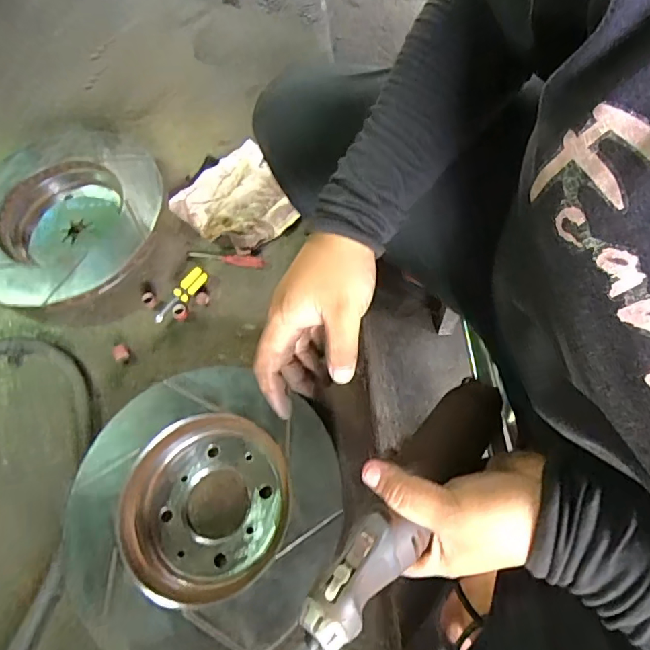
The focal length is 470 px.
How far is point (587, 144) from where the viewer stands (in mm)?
172

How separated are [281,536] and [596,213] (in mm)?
395

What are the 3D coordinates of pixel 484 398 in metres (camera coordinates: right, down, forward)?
(0.122, 0.053, 0.359)

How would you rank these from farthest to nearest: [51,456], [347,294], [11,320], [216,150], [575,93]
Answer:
1. [216,150]
2. [11,320]
3. [51,456]
4. [347,294]
5. [575,93]

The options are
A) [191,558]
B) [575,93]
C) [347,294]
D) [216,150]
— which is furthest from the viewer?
[216,150]

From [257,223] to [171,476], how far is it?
0.310m

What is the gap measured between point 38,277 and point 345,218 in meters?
0.440

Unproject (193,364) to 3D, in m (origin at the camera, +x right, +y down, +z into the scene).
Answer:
(-0.152, 0.042, 0.581)

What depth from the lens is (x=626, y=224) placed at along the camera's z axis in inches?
6.47

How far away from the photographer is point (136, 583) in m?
0.462

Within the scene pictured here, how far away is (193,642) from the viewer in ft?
1.453

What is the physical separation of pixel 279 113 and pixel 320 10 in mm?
500

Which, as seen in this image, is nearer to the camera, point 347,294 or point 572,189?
point 572,189

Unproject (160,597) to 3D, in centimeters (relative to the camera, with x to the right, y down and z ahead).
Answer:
(-13.9, 23.0, 45.3)

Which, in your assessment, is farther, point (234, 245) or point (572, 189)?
point (234, 245)

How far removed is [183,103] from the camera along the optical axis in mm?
734

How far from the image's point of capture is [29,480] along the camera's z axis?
54.7 centimetres

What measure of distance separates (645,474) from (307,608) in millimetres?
182

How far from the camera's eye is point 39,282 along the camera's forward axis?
1.876 ft

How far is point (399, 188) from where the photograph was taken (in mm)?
311

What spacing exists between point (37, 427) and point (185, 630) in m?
0.273

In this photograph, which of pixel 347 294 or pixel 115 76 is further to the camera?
pixel 115 76

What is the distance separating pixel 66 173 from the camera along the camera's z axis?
25.63 inches
